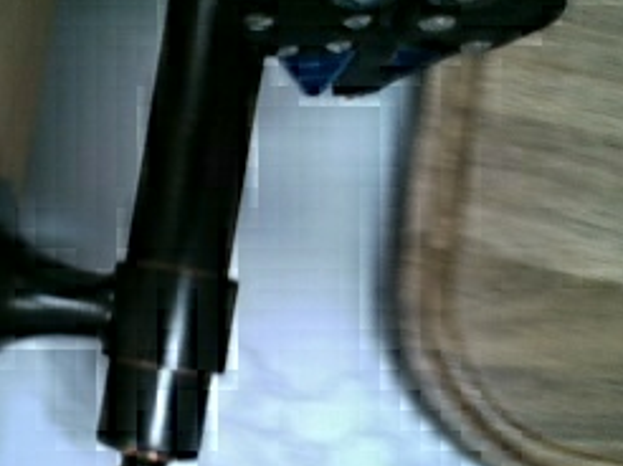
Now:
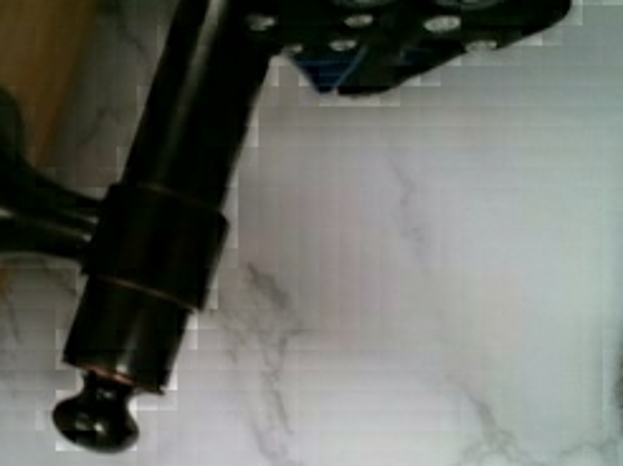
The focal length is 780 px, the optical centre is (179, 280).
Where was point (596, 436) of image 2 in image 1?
[353, 365]
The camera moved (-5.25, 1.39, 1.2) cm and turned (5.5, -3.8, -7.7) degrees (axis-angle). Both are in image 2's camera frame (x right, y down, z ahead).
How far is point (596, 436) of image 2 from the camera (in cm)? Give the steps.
In image 1: (353, 365)
Lens distortion: small
Corrected for the turn = (353, 365) rotated by (-5.5, 3.8, 7.7) degrees = (393, 471)
Disparity in x = 393 - 596 = -203 px
Pixels from centre = 393 - 179 = 214 px
Depth = (focal length · move right - pixels from centre · move ahead) / disparity = (780 · (-5.25) - 214 · 1.2) / (-203) = (-4095 - 256.8) / (-203) = -4351.8 / (-203) = 21.4 cm
